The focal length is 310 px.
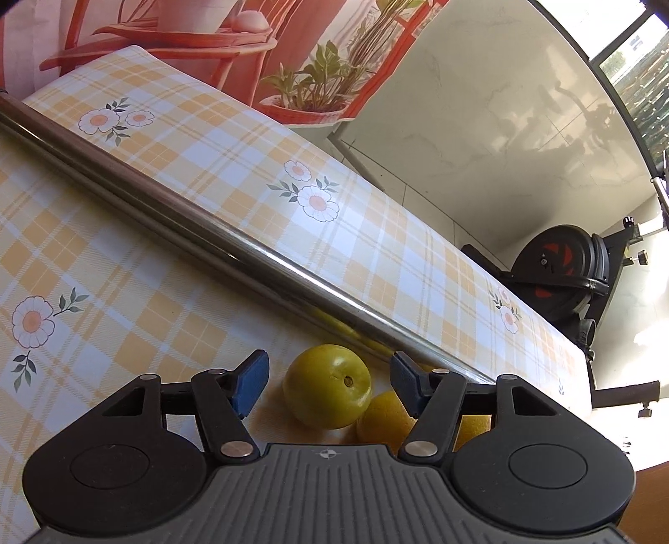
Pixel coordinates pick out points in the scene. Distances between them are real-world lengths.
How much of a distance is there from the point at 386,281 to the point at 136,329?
0.19 m

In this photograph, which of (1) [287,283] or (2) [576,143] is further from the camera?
(2) [576,143]

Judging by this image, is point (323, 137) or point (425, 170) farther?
point (425, 170)

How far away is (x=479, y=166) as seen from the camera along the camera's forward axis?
44.41 inches

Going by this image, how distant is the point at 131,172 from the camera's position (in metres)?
0.15

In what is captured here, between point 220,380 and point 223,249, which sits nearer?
point 220,380

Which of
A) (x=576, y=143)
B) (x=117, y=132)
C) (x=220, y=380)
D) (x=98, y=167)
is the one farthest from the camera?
(x=576, y=143)

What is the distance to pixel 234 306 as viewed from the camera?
0.599 ft

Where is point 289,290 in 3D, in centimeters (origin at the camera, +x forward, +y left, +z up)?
(18.3, 2.3, -0.3)

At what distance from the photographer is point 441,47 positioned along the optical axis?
31.59 inches

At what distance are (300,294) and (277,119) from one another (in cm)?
73.4

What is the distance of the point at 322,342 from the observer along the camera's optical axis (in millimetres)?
201

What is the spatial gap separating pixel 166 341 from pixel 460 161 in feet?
4.24

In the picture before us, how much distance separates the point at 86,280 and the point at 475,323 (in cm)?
33.6

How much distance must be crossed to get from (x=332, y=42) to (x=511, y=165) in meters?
0.91

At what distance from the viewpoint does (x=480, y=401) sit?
0.09m

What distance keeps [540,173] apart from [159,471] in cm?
147.2

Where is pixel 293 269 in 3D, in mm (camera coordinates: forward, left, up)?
(182, 20, 9)

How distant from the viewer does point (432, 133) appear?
108.1cm

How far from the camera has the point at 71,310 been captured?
129 mm

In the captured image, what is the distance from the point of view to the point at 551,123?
87.2 centimetres

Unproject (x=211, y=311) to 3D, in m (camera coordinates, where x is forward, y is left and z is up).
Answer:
(0.174, 0.068, -0.015)

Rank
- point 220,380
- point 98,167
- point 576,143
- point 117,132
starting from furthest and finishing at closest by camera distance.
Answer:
point 576,143 > point 117,132 > point 98,167 > point 220,380
